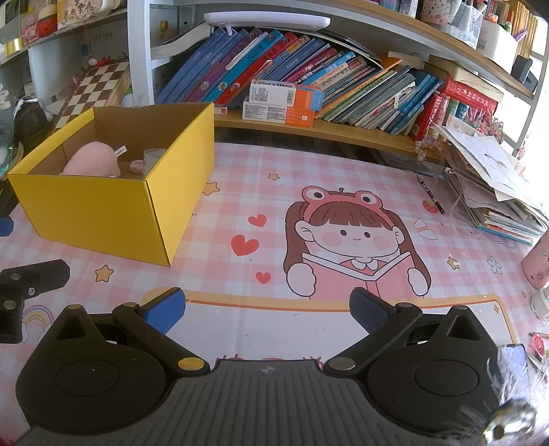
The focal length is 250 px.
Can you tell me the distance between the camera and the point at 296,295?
26.6 centimetres

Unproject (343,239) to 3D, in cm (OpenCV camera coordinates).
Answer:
(10.4, 1.5, 33.2)

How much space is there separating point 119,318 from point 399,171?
22.00 inches

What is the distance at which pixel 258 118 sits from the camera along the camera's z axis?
0.48m

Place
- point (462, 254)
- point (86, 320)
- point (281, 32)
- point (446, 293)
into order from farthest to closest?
point (281, 32) > point (462, 254) > point (446, 293) > point (86, 320)

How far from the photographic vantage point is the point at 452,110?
0.50 m

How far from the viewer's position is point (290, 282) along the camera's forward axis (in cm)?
27.7

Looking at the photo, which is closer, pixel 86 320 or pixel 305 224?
pixel 86 320

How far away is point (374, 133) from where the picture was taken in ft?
1.73

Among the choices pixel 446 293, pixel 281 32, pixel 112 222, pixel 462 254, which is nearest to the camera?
pixel 112 222

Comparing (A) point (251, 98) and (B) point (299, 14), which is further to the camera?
(A) point (251, 98)

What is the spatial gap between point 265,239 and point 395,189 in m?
0.29

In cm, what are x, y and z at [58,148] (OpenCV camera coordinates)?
(-31.8, -12.3, 28.2)

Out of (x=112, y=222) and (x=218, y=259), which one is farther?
(x=218, y=259)

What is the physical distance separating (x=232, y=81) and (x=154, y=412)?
564 mm

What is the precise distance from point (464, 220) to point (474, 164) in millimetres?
144

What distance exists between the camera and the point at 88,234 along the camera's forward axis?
9.81 inches

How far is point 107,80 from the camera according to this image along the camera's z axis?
408 mm

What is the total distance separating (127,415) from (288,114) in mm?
518

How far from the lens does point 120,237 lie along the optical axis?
24.6 centimetres

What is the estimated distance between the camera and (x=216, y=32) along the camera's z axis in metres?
0.40

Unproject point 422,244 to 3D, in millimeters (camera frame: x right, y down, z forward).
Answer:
(240, 25, 339)

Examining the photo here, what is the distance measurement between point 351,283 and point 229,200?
20.2 centimetres
